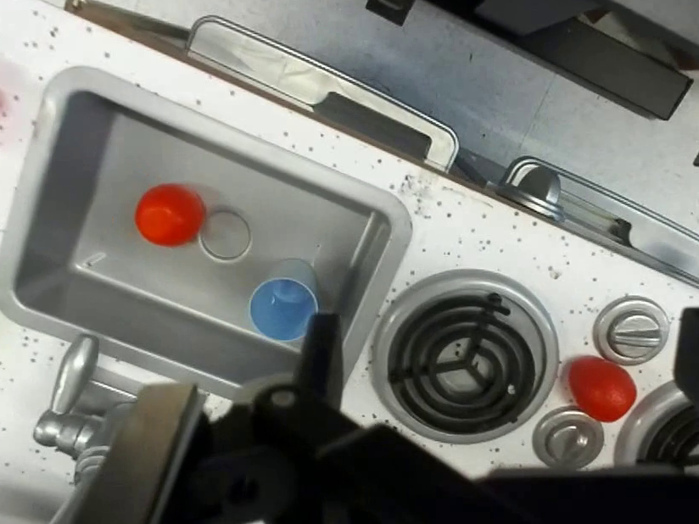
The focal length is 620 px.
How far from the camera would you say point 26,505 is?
47.8cm

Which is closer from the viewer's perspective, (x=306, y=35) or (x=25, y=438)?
(x=25, y=438)

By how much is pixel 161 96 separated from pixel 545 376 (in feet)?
1.058

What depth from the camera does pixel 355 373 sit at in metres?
0.460

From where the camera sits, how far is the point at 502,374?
1.476 feet

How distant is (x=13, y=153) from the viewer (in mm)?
404

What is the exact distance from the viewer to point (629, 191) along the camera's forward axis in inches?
37.46

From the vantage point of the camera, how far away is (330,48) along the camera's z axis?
922 mm

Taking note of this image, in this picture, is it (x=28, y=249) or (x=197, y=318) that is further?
(x=197, y=318)

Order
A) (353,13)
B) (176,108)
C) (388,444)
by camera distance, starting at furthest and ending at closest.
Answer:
(353,13) > (176,108) > (388,444)

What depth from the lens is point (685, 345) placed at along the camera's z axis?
0.151 m

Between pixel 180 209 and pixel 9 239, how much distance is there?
0.104 m

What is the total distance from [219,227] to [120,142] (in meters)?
0.091

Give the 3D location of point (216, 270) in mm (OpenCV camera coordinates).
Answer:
(-101, 7, 490)

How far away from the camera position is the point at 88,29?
0.386 m

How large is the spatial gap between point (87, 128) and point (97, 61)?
0.171 feet

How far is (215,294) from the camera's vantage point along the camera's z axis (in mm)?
494

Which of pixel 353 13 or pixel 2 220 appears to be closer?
pixel 2 220

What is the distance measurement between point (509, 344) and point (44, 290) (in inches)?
12.84

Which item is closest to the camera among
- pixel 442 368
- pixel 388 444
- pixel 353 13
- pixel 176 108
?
pixel 388 444

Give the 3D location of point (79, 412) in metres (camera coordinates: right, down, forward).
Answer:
(-0.180, 0.101, 0.437)

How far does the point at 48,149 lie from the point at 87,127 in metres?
0.035

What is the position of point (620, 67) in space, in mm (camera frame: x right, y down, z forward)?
(410, -295, 908)
